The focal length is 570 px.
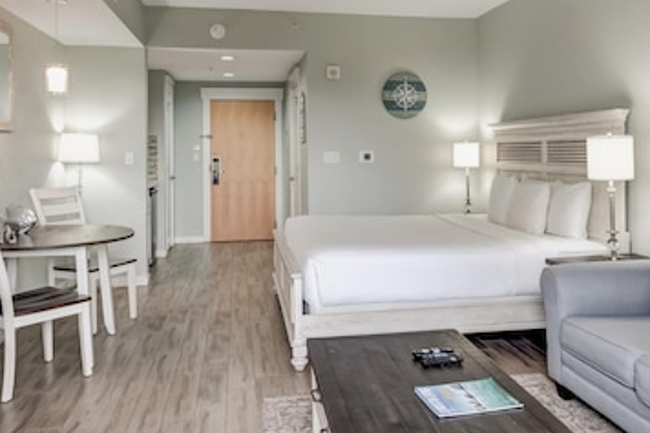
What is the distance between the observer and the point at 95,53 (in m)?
5.02

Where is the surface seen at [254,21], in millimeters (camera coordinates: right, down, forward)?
(-647, -1828, 5195)

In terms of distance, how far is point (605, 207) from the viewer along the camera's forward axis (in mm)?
3584

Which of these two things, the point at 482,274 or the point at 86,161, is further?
the point at 86,161

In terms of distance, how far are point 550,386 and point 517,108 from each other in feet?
8.57

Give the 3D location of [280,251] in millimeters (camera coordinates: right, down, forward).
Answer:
(-318, 241, 4263)

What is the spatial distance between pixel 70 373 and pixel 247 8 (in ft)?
11.0

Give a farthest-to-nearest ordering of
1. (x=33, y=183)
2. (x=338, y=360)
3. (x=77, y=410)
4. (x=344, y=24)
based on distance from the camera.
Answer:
(x=344, y=24)
(x=33, y=183)
(x=77, y=410)
(x=338, y=360)

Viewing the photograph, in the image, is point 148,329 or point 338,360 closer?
point 338,360

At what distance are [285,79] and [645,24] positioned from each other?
5003 mm

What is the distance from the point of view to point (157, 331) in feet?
13.3

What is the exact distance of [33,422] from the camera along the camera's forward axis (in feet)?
9.10

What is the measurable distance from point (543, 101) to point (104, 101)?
12.3 feet

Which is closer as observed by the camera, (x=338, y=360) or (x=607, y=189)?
(x=338, y=360)

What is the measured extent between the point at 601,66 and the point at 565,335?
1.95m

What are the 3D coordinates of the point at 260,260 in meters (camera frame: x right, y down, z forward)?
(-0.70, 0.46, 6.47)

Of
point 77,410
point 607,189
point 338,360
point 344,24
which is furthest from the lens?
point 344,24

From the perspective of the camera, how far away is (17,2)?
140 inches

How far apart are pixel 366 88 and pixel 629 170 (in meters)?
2.80

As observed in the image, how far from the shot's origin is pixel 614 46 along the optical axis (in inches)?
137

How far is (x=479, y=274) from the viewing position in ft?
11.0

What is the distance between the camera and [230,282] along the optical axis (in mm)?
5462

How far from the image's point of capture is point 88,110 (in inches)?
199
